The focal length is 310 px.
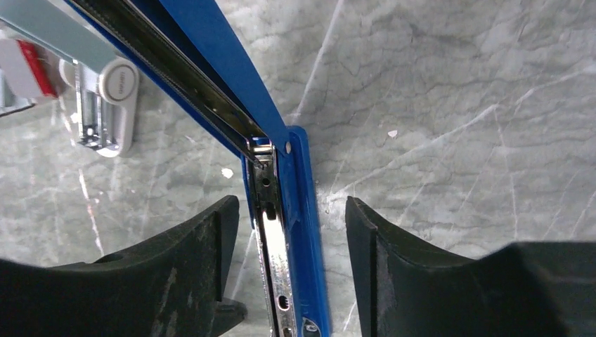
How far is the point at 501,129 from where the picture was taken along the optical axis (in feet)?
0.458

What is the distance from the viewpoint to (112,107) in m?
0.177

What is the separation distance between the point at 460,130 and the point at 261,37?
0.108 m

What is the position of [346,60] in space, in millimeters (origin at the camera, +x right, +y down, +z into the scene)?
(21, -52, 148)

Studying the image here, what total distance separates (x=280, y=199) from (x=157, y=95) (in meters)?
0.104

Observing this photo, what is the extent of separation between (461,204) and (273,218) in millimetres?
96

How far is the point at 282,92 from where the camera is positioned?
161 mm

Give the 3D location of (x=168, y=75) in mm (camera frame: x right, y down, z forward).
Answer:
(-38, -26, 85)

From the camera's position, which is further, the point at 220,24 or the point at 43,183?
the point at 43,183

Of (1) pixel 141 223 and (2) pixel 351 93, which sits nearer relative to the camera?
(2) pixel 351 93

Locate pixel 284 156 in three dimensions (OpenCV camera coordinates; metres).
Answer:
(-0.009, -0.005, 0.144)

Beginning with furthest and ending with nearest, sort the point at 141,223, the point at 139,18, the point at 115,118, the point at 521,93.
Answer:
the point at 141,223, the point at 115,118, the point at 521,93, the point at 139,18

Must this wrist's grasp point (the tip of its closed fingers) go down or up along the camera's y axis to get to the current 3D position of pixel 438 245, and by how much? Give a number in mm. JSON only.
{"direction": "down", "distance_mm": 24}

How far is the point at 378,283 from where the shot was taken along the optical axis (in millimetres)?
84

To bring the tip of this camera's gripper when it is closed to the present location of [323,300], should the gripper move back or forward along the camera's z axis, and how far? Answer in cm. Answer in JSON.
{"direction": "forward", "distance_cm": 4.0}

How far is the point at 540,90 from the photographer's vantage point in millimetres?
131

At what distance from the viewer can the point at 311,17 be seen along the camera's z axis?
0.146 m

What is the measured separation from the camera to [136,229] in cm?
21.9

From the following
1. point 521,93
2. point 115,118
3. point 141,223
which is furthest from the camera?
point 141,223

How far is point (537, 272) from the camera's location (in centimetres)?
3.3

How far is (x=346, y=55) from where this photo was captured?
0.147 m

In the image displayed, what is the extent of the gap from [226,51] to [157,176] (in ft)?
0.448

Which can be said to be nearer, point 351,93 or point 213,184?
point 351,93

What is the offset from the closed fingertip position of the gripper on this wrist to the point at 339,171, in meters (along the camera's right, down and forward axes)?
(0.025, -0.016, 0.017)

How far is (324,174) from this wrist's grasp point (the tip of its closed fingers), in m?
0.030

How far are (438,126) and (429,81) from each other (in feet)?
0.072
